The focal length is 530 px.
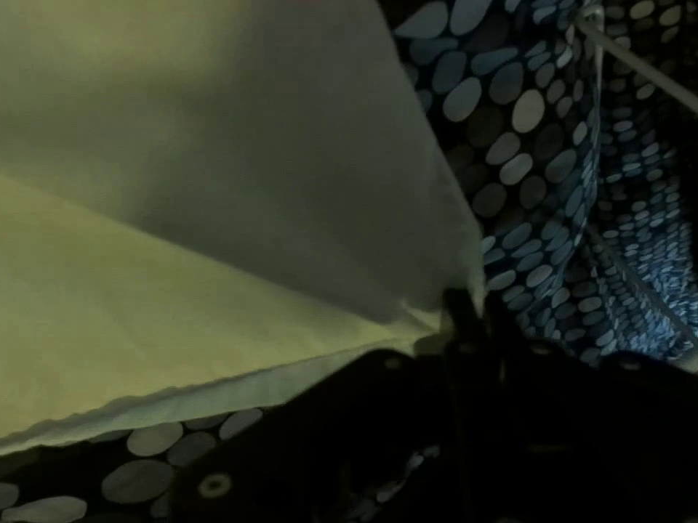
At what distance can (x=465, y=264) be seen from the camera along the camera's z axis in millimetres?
172

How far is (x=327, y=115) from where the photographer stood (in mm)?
168

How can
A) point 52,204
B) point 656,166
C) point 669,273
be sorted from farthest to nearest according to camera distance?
point 669,273 > point 656,166 > point 52,204

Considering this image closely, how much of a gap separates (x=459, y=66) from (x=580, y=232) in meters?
0.212

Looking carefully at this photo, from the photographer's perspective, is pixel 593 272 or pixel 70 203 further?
pixel 593 272

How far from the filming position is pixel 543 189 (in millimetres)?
326

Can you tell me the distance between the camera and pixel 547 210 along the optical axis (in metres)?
0.344

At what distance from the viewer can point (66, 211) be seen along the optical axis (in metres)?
0.166

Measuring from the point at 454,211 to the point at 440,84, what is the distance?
3.53 inches

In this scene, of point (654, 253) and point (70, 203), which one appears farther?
point (654, 253)

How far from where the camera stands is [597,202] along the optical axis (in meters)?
0.428

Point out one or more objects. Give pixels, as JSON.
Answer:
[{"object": "white cover", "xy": [171, 196]}]

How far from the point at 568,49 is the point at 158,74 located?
20.4cm

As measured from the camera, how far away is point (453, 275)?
174 mm

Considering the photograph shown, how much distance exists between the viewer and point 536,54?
0.815 ft

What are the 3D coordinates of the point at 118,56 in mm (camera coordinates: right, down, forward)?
(-60, -54, 143)

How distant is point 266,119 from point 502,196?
187 mm

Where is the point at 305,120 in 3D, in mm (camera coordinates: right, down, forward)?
(-14, -44, 168)
